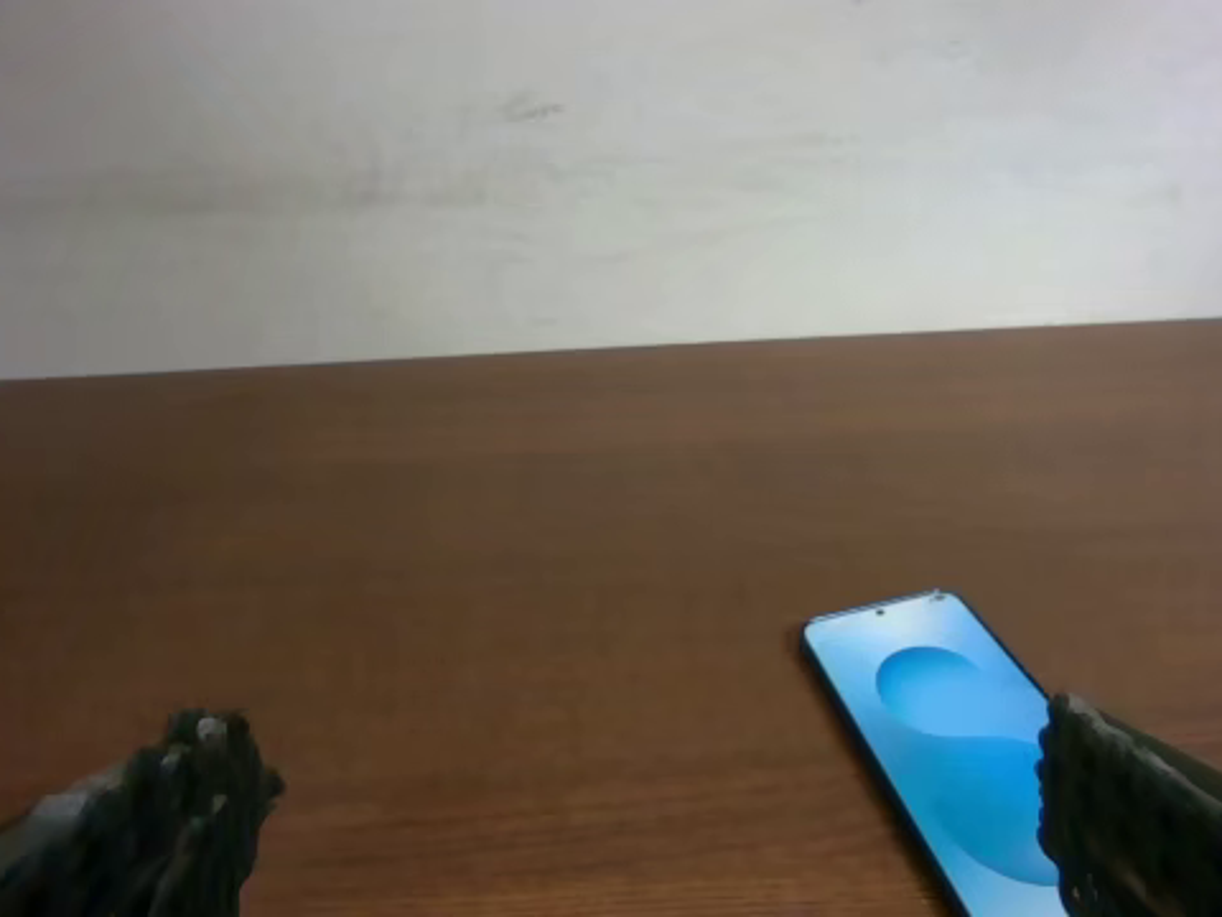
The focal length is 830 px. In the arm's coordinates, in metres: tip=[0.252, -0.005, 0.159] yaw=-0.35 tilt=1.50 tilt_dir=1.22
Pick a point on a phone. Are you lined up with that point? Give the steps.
Phone: at (943, 701)
Spot straight below the gripper: below the image
Error right in the image ≈ 0.104 m
Error up in the image ≈ 0.160 m
Image right, in the arm's axes = (cos(yaw), sin(yaw)) = (cos(-0.35), sin(-0.35)) = (0.939, -0.343)
Image up, in the arm's axes = (-sin(yaw), cos(yaw)) = (0.343, 0.939)
Move = error right × image right + error up × image up = 0.104 × (0.939, -0.343) + 0.160 × (0.343, 0.939) = (0.153, 0.115) m
Target = tip + move = (0.252, -0.005) + (0.153, 0.115) = (0.405, 0.110) m
Distance to move = √(0.153² + 0.115²) = 0.191 m
Lined up (within 0.02 m)? 0.191 ≥ 0.02, so no
